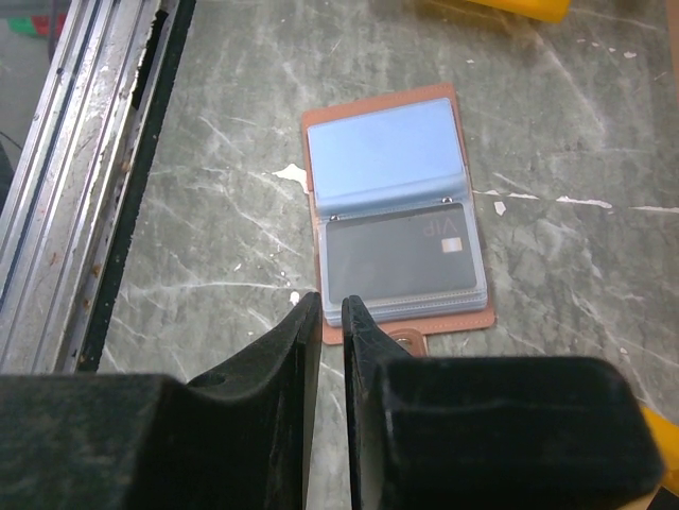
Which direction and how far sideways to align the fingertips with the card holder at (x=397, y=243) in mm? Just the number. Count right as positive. 33
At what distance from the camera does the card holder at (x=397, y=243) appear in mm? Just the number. 252
